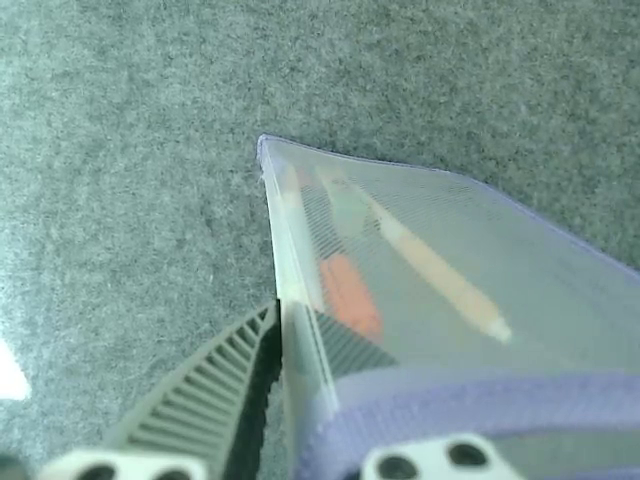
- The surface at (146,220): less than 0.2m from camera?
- no
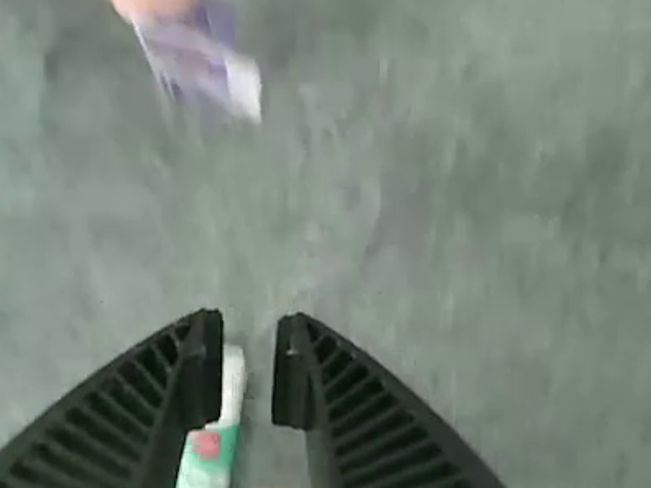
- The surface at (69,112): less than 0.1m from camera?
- no
